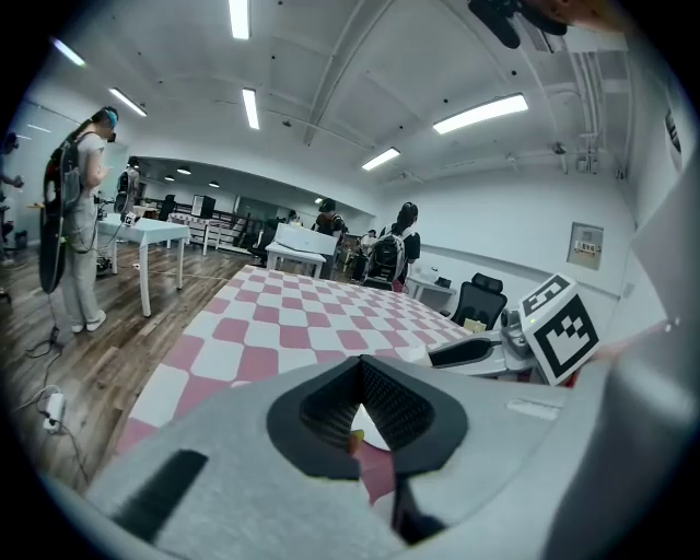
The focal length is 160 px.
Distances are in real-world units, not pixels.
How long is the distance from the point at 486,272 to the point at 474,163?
2010 millimetres

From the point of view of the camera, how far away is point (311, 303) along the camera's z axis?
0.549 meters

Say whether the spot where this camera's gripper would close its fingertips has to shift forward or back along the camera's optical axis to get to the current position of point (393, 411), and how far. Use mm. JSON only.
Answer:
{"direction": "back", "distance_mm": 39}

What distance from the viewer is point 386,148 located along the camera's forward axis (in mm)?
3130

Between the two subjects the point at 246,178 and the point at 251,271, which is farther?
the point at 246,178

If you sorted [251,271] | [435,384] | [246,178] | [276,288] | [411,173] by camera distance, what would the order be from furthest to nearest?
[246,178] > [411,173] > [251,271] > [276,288] > [435,384]

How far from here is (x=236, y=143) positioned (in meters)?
3.001

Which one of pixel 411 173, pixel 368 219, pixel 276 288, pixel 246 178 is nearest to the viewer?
pixel 276 288

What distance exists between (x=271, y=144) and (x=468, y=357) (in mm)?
5376

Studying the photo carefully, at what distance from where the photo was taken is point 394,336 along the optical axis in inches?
18.97

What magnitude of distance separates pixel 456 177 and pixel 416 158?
102.1 centimetres

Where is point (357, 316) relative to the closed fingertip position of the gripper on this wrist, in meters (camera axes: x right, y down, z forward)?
(0.000, 0.078, 0.443)

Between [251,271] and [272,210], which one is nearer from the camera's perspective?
[251,271]

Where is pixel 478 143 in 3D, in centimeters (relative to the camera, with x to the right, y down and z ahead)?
(215.3, -233.9, 199.1)

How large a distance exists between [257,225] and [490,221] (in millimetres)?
5562

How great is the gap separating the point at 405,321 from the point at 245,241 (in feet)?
16.784

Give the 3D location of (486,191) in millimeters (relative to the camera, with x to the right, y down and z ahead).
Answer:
(2370, -1555, 2323)

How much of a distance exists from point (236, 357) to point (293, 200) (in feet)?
18.128

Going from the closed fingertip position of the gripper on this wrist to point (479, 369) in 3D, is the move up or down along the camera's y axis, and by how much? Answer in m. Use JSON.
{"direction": "down", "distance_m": 0.037}

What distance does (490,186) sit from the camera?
7.350 feet

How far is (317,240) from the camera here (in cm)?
193.5

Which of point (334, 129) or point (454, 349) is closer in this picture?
point (454, 349)

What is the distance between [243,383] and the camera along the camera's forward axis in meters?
0.190

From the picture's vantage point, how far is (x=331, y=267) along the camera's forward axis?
93.28 inches

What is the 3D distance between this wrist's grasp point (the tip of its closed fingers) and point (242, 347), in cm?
27.0

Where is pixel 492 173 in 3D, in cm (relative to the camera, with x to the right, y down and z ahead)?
(251.1, -190.8, 218.6)

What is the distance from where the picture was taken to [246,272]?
0.625 meters
